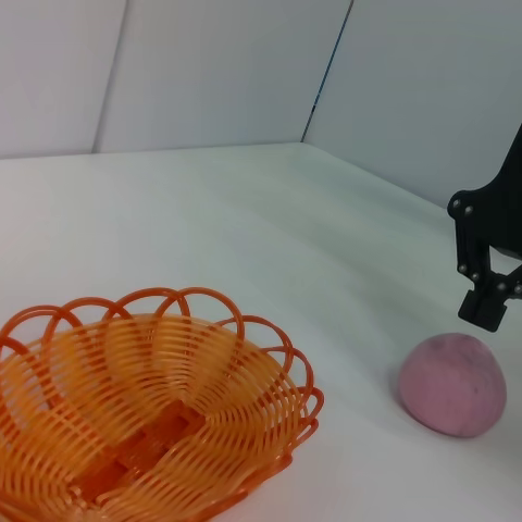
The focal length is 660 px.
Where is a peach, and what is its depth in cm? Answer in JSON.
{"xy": [454, 383], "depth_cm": 38.1}
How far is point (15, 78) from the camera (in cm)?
49.7
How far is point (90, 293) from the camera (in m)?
0.39
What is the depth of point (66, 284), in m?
0.39
